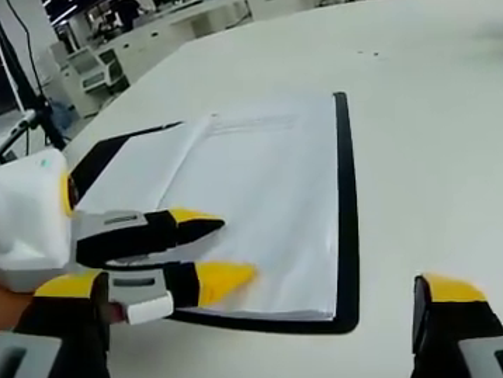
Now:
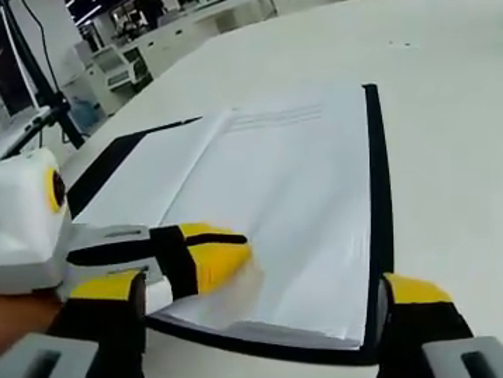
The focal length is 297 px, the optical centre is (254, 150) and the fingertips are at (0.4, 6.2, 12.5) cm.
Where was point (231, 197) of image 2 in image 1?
[214, 198]
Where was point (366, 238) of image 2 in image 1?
[335, 229]
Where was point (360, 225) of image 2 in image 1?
[330, 219]
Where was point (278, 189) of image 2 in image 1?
[257, 190]
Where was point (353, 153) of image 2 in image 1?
[323, 158]
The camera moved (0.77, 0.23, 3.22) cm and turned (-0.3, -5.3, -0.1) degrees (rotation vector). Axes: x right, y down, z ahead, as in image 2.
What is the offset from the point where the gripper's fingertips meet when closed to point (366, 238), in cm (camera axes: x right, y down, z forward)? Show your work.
Same point in image 1: (335, 229)
Lens distortion: too large to triangulate
Estimated depth: about 17.9 cm
Right of the camera: about 7.3 cm
Down from the camera: about 5.7 cm
Offset = (right, down, depth) - fingertips = (7.3, 5.7, 17.9) - (0.4, 6.2, 12.5) = (6.9, -0.5, 5.4) cm
Between the fingers? no
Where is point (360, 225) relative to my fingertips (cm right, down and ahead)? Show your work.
Same point in image 1: (330, 219)
Lens distortion: small
Corrected for the turn = (330, 219) rotated by (0.3, 5.3, 0.1) degrees = (360, 219)
Parallax in y = 219 - 225 = -6 px, too small to triangulate
Estimated depth: about 18.7 cm
Right of the camera: about 7.1 cm
Down from the camera: about 5.0 cm
Offset = (right, down, depth) - fingertips = (7.1, 5.0, 18.7) - (0.4, 6.2, 12.5) = (6.7, -1.2, 6.2) cm
Between the fingers? no
